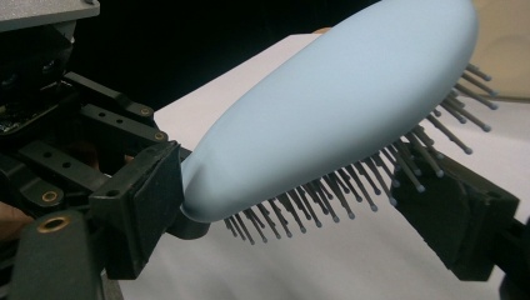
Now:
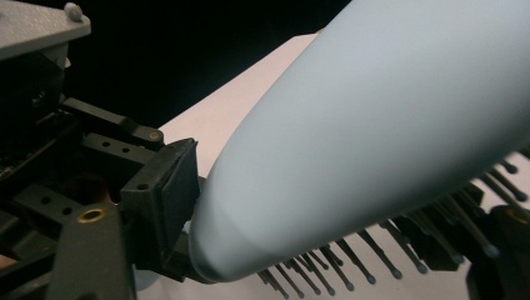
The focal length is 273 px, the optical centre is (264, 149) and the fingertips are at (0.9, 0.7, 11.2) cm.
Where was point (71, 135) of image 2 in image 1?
[71, 103]
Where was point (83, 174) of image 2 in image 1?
[78, 145]
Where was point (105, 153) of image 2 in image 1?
[101, 122]
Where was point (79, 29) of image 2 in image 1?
[90, 10]
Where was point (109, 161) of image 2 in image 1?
[103, 131]
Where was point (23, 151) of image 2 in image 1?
[28, 112]
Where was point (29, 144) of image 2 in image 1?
[34, 106]
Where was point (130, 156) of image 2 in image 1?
[123, 127]
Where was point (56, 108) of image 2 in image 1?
[59, 78]
